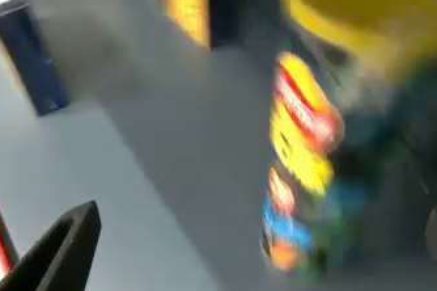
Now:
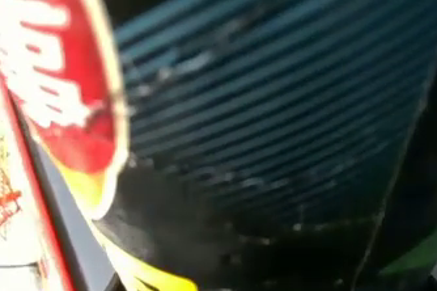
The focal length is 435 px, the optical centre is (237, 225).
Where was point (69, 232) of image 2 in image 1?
[6, 229]
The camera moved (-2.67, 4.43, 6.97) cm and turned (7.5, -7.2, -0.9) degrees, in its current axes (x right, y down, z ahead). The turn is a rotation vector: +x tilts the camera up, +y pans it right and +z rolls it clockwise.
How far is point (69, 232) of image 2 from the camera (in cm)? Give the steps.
Match in image 1: (6, 229)
Lens distortion: small
Without the rotation = (6, 229) rotated by (-7.5, 7.2, 0.9) degrees = (70, 282)
Shift in y = 282 - 232 = 50 px
Pixels from centre = 282 - 225 = 57 px
Depth = (focal length · move down - pixels from centre · move ahead) / shift = (435 · 4.43 - 57 · 6.97) / 50 = (1927.05 - 397.29) / 50 = 1529.76 / 50 = 30.6 cm
